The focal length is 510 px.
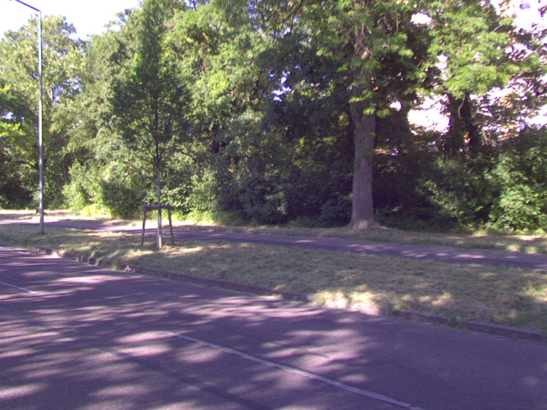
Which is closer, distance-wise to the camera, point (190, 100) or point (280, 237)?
point (190, 100)

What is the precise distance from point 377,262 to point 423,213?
9.53 metres

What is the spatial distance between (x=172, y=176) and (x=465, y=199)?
13.7 meters

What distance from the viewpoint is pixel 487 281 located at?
29.5ft

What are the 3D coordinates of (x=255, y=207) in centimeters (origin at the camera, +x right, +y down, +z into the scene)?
(-79, 7, 2149)

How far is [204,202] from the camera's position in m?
23.9

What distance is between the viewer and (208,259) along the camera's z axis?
11.7m

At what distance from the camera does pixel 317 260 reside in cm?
1134

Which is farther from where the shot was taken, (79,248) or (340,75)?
(340,75)

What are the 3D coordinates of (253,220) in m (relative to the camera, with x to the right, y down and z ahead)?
(-0.90, 0.65, 21.58)

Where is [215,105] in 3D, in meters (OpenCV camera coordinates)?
(-3.06, -5.08, 26.53)

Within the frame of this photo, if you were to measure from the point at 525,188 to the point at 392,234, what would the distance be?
5.31 m

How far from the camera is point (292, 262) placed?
410 inches

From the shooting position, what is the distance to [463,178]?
19.2 m

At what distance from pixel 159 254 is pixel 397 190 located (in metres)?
12.6

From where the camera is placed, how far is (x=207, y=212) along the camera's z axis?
78.8ft

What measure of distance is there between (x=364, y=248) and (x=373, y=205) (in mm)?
3138

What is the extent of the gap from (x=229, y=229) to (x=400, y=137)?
285 inches

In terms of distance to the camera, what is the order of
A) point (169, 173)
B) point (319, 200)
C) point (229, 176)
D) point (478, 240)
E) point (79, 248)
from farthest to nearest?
point (169, 173) → point (229, 176) → point (319, 200) → point (478, 240) → point (79, 248)

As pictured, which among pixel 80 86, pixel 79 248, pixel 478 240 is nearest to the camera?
pixel 79 248

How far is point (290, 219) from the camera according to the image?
2183 cm

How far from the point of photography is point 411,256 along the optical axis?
1287cm

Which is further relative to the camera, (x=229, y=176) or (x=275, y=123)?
(x=229, y=176)
